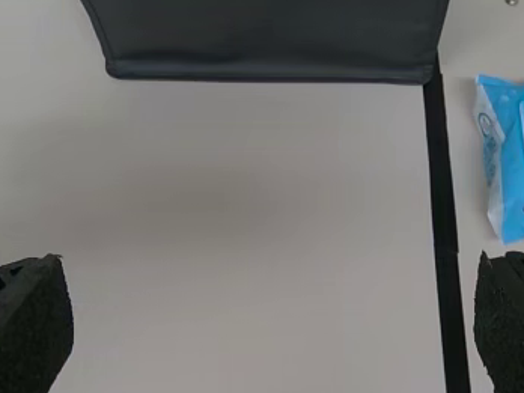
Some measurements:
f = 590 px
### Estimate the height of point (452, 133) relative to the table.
0.0 inches.

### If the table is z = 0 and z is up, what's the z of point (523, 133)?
2.3 inches.

